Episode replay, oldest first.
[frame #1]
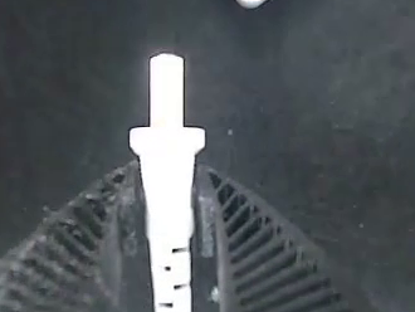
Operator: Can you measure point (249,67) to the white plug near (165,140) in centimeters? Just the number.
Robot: 5.4
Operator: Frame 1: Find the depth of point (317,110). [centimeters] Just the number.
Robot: 16.3
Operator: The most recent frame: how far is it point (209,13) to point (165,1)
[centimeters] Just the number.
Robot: 1.3
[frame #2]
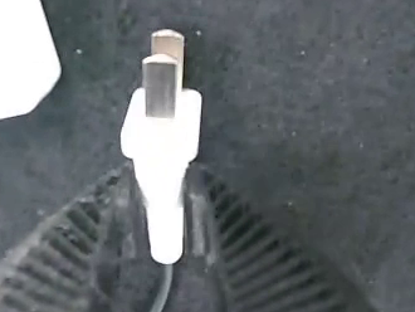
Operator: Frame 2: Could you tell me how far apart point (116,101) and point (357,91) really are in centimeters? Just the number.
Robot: 5.3
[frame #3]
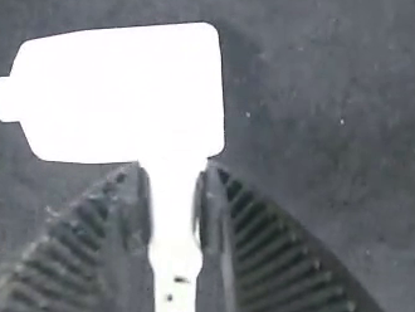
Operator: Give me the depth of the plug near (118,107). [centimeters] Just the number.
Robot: 13.3
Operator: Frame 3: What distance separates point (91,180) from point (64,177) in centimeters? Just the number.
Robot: 0.7
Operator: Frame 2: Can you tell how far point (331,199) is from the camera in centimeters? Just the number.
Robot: 13.5
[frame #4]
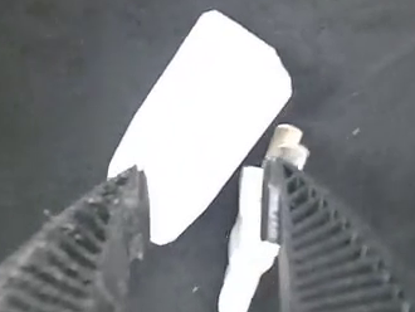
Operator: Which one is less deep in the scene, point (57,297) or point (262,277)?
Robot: point (57,297)
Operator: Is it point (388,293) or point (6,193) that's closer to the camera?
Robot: point (388,293)
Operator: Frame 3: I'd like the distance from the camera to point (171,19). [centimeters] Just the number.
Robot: 13.5
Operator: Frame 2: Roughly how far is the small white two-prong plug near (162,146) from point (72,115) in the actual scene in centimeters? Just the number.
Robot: 2.3
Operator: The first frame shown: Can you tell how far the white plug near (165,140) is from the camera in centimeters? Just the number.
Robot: 11.4
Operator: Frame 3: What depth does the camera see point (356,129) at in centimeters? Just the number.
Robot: 15.0
